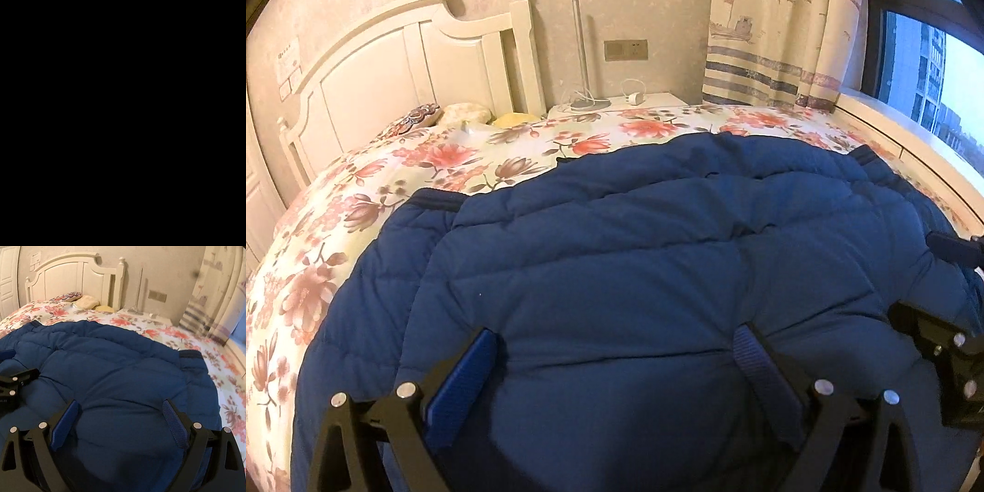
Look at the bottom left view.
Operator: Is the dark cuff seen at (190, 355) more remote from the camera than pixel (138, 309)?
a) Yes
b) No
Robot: b
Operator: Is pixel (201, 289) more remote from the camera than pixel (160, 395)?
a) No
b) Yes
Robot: b
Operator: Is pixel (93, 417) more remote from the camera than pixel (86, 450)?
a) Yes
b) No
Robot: a
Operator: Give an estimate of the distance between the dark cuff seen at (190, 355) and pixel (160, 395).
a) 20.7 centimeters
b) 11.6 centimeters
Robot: b
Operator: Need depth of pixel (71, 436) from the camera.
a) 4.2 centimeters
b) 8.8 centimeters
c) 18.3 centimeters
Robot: b
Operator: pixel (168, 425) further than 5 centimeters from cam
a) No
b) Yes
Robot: b
